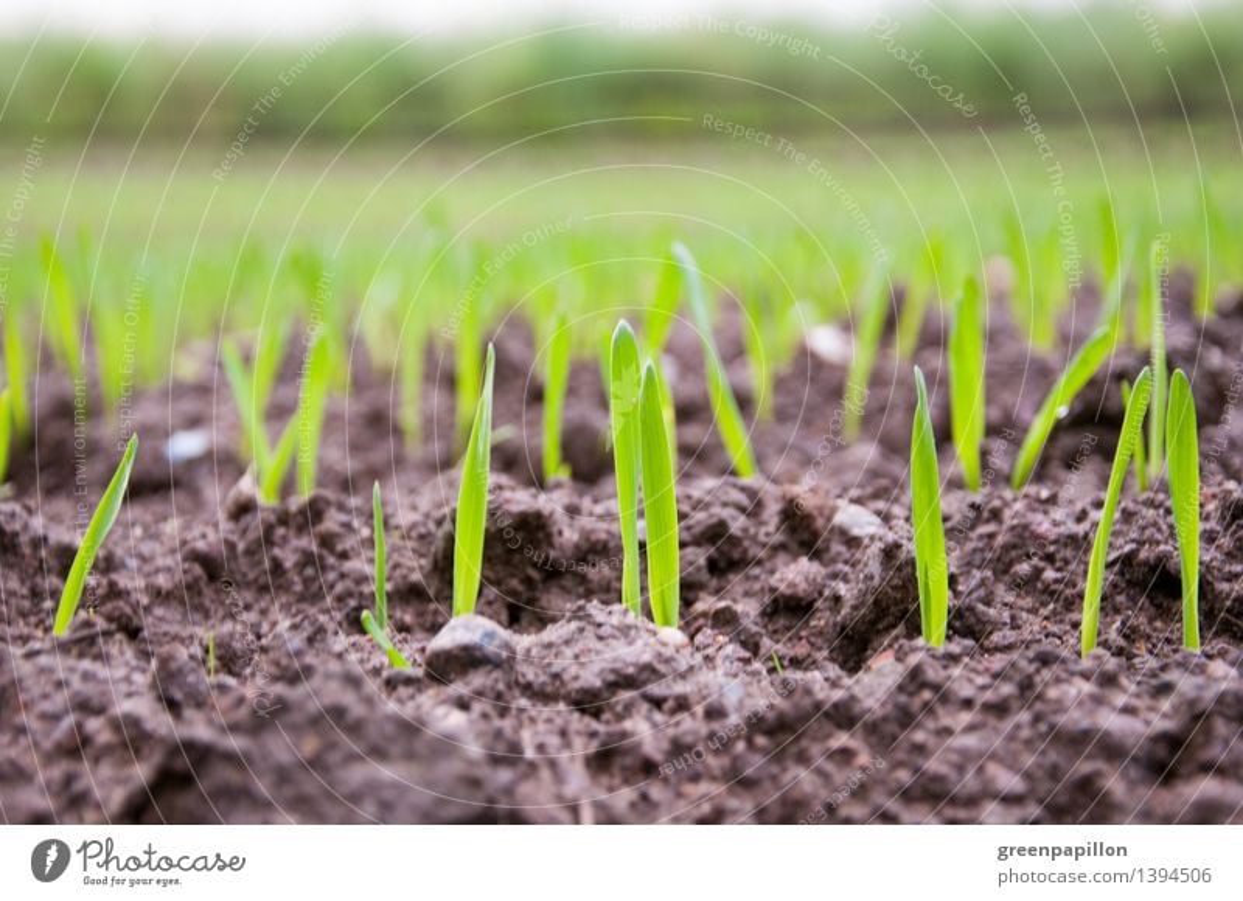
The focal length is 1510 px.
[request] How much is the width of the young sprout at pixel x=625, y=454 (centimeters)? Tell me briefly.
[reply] I'd put it at 0.5 centimetres.
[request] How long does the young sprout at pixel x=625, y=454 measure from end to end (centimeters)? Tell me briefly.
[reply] Best guess, 6.4 centimetres.
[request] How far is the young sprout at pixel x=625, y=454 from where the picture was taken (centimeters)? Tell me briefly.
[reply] Roughly 33.1 centimetres from the viewpoint.
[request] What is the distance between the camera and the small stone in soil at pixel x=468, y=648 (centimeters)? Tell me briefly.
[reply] 31.5 centimetres or so.
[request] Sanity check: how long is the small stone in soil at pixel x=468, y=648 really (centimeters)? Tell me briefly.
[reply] I make the small stone in soil at pixel x=468, y=648 about 1.9 centimetres.
